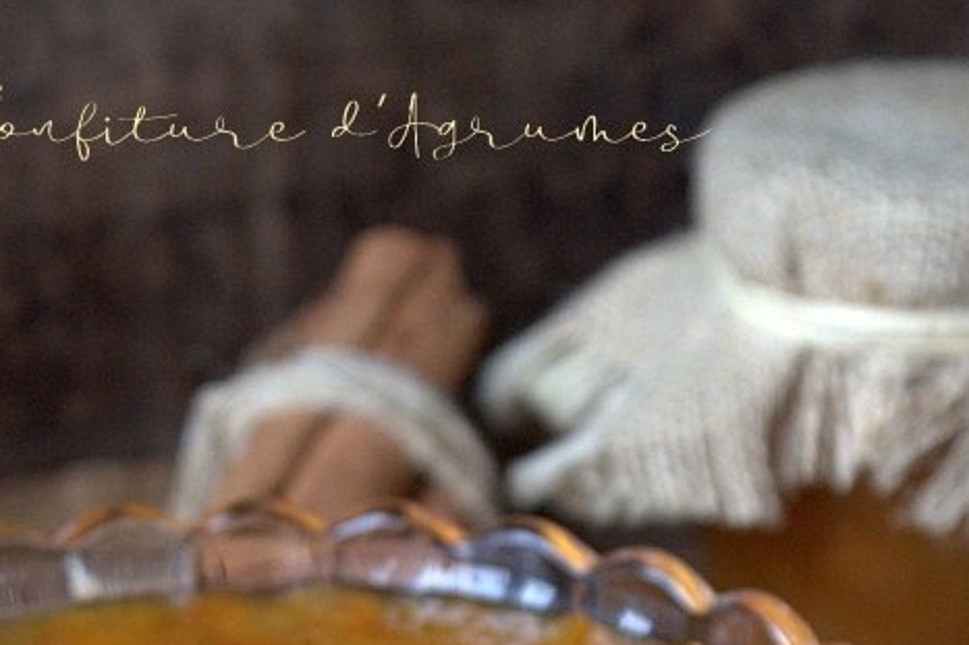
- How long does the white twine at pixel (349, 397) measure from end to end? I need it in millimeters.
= 41
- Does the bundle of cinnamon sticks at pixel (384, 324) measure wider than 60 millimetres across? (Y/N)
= N.
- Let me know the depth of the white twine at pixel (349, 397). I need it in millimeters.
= 499
